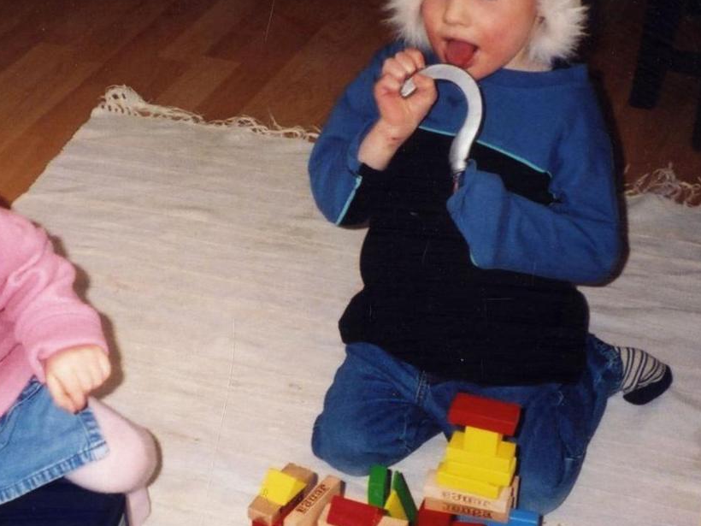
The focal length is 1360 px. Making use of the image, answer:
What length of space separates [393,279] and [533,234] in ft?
0.62

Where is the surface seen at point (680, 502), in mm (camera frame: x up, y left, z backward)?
(-262, -359, -1522)

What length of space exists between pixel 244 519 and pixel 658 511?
0.45m

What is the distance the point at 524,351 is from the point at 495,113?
268 mm

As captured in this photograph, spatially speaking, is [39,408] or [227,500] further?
[227,500]

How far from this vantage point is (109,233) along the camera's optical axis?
191 centimetres

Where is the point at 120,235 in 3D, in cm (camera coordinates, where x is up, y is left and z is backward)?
(4, 32, -191)

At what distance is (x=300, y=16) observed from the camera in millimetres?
2591

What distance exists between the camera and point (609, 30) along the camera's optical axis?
2.56 meters

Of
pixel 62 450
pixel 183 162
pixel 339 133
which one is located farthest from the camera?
pixel 183 162

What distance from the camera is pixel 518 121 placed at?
4.57ft

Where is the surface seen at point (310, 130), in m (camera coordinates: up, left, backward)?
(0.21, 0.06, -2.21)

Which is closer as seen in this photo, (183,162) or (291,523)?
(291,523)

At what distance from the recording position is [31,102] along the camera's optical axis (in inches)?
88.4

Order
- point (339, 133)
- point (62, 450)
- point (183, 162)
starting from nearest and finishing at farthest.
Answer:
point (62, 450), point (339, 133), point (183, 162)

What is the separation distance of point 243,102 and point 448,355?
3.01ft

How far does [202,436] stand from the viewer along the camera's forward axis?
1568 mm

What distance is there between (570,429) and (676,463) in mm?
150

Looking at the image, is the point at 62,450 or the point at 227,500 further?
the point at 227,500

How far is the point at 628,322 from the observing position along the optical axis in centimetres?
181

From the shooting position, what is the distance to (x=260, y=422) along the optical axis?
1.59 metres

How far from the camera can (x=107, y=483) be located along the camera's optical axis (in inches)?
48.6

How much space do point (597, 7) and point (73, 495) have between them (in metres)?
1.69
